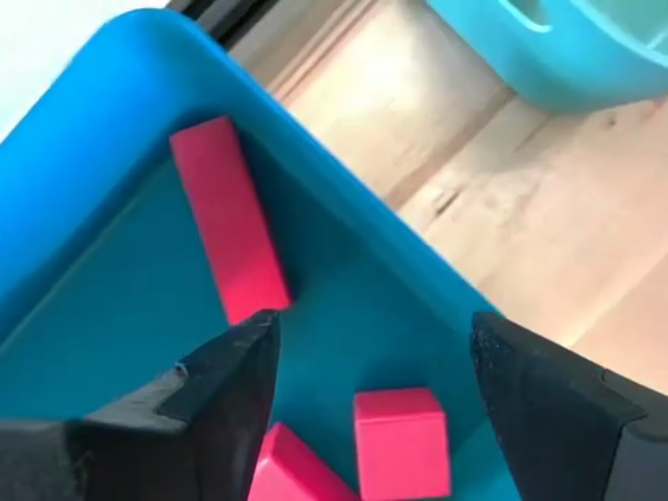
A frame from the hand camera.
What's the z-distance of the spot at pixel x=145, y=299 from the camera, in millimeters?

around 185 millimeters

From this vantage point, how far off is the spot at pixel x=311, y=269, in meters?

around 0.182 meters

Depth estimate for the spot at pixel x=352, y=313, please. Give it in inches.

around 7.1 inches

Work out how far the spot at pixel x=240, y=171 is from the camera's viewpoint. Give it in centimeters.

around 16.7 centimeters

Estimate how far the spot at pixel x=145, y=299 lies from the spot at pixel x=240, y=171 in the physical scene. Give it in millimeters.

around 67 millimeters

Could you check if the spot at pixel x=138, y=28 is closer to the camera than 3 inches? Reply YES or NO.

NO

